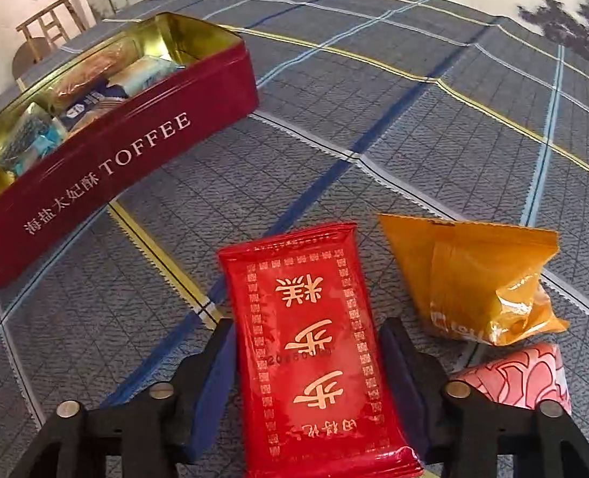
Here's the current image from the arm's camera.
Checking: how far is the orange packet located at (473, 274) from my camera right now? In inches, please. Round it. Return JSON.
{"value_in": 4}
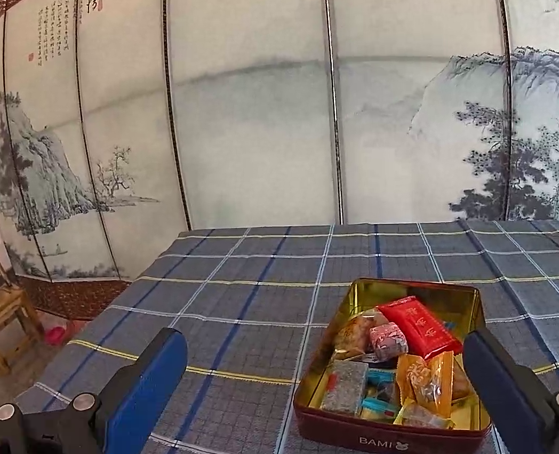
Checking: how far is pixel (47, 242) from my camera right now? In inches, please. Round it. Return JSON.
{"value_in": 53}
